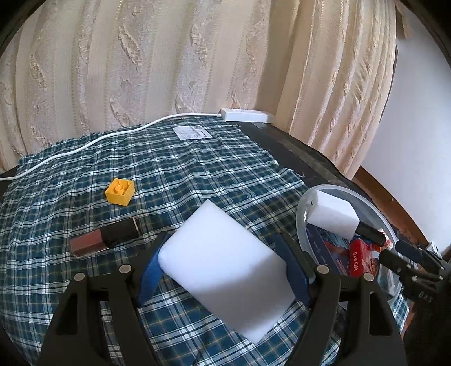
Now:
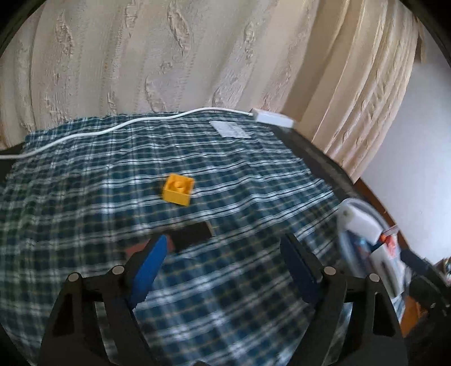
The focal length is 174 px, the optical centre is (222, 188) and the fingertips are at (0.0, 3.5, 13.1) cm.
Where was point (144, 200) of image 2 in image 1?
[95, 204]
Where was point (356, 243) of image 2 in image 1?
[323, 238]
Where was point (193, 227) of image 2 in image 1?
[119, 223]
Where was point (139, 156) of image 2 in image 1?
[99, 167]
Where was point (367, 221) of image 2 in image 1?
[336, 209]
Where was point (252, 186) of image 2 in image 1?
[194, 183]
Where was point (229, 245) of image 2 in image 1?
[155, 240]
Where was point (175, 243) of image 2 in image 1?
[102, 237]
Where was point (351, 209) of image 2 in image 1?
[316, 197]
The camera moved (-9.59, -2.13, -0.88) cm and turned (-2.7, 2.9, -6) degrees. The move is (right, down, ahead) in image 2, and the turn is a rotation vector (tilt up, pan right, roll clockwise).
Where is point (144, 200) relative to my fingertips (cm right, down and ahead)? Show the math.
In image 1: (95, 204)
Lens distortion: too large to triangulate
Estimated depth ~ 19.8 cm
Right of the camera ~ -9.6 cm
Down from the camera ~ 1.5 cm
Offset = (right, down, depth) - fingertips = (-9.6, 1.5, 19.8) - (0.0, 3.5, 13.1) = (-9.6, -2.0, 6.7) cm
Would closing now pinch that exact spot? no
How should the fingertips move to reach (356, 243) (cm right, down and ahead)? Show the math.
In image 1: (323, 238)
Lens distortion: too large to triangulate
Estimated depth ~ 18.6 cm
Right of the camera ~ 19.5 cm
Down from the camera ~ 8.1 cm
Offset = (right, down, depth) - fingertips = (19.5, 8.1, 18.6) - (0.0, 3.5, 13.1) = (19.5, 4.6, 5.5) cm
Would closing now pinch that exact spot? no
